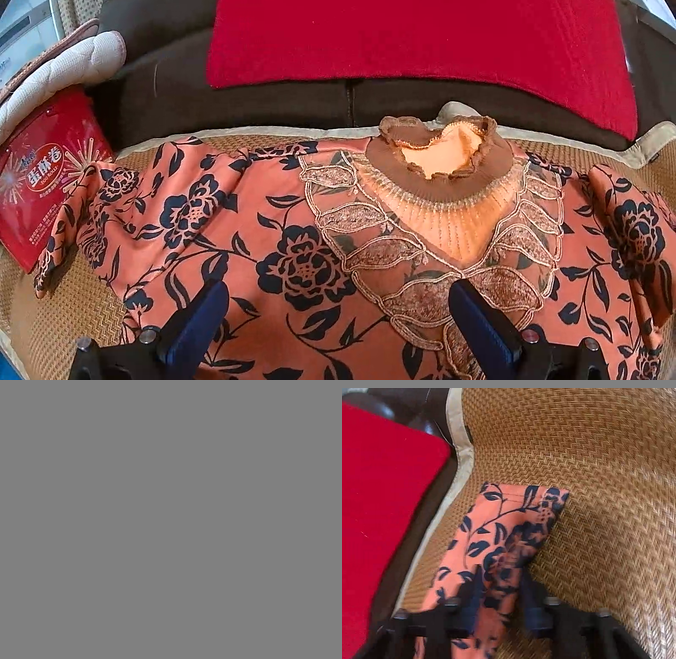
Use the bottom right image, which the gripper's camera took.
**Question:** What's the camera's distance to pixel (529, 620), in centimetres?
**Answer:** approx. 7.0 centimetres

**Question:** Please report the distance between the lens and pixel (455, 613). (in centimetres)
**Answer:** approx. 7.4 centimetres

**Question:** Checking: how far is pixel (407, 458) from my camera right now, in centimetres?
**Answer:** approx. 27.8 centimetres

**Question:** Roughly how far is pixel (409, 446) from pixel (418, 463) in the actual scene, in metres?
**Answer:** approx. 0.045 metres

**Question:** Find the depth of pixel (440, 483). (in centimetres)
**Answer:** approx. 32.4 centimetres

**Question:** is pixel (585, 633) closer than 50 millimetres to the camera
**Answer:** no

